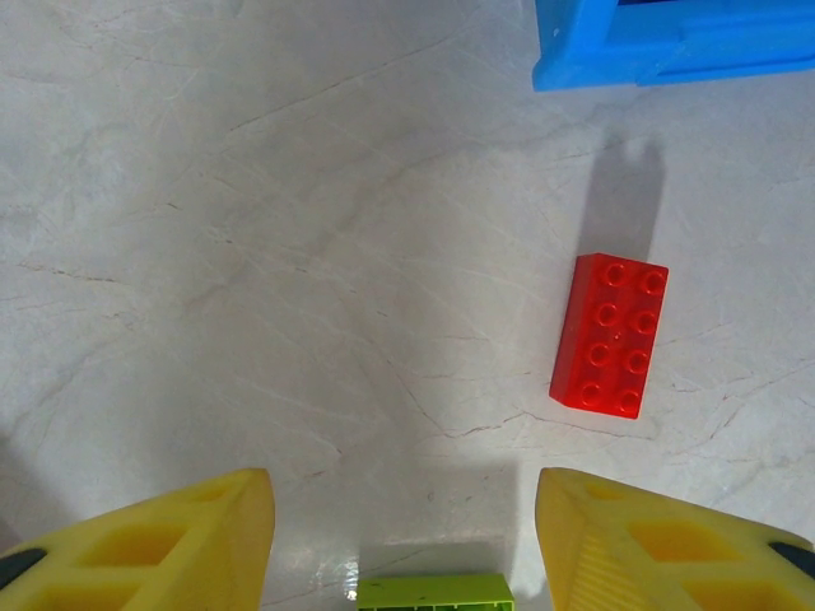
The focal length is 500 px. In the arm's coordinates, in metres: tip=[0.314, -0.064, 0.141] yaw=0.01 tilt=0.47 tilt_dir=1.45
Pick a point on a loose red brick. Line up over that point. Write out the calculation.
Loose red brick: pixel (610, 334)
Where the gripper would land: (383, 393)
Error right in the image ≈ 0.090 m
Error up in the image ≈ 0.025 m
Image right, in the arm's axes = (cos(yaw), sin(yaw)) = (cos(0.01), sin(0.01)) = (1.000, 0.010)
Image up, in the arm's axes = (-sin(yaw), cos(yaw)) = (-0.010, 1.000)
Move = error right × image right + error up × image up = 0.090 × (1.000, 0.010) + 0.025 × (-0.010, 1.000) = (0.090, 0.026) m
New position = tip + move = (0.314, -0.064) + (0.090, 0.026) = (0.404, -0.038) m
Length of the move = √(0.090² + 0.026²) = 0.094 m
Lined up before the move (within 0.02 m)? 0.094 ≥ 0.02, so no
